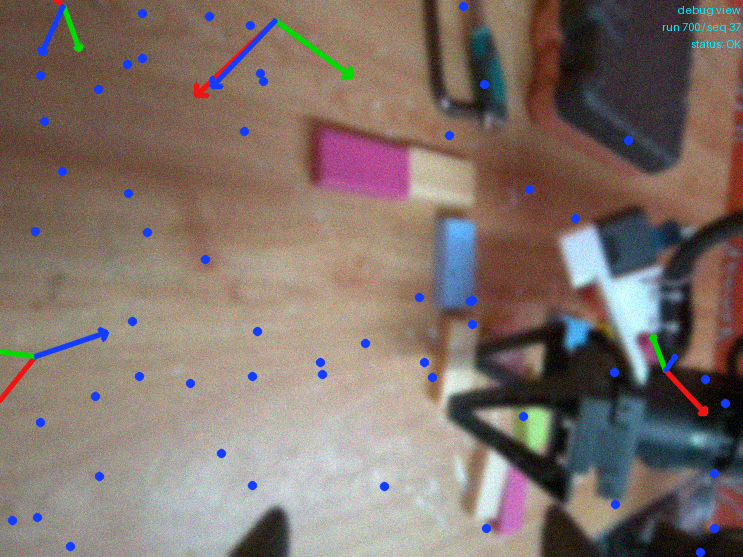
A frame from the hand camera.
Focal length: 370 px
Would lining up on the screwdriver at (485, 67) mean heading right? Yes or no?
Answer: yes
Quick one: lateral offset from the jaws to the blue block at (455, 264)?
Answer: right 30 millimeters
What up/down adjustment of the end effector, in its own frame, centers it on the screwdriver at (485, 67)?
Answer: up 119 millimeters
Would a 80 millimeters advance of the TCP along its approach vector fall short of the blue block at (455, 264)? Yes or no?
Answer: yes
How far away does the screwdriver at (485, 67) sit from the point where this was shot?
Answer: 267 millimeters
